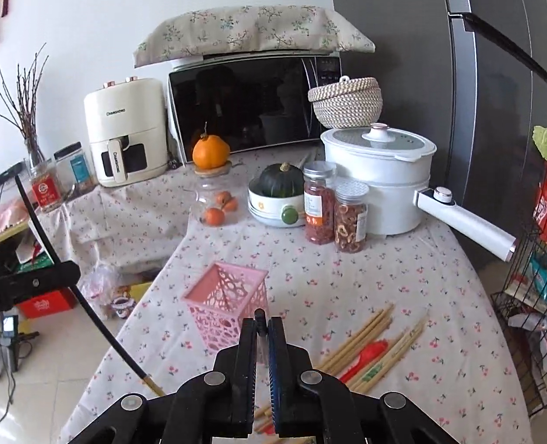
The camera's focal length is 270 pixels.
Question: depth of the green squash at pixel 279,195
Use mm.
Answer: 547 millimetres.

Question: Is the distance from the camera to the white electric pot at pixel 380,173 smaller than the distance from the camera to the air fryer at pixel 126,134?
Answer: Yes.

Question: What depth would a depth sensor at the camera report for the microwave at pixel 249,103? Use mm.
Answer: 633 millimetres.

Question: Find which of the red spoon at pixel 366,354 and the point at 159,186 lies farther from the camera.
Answer: The point at 159,186.

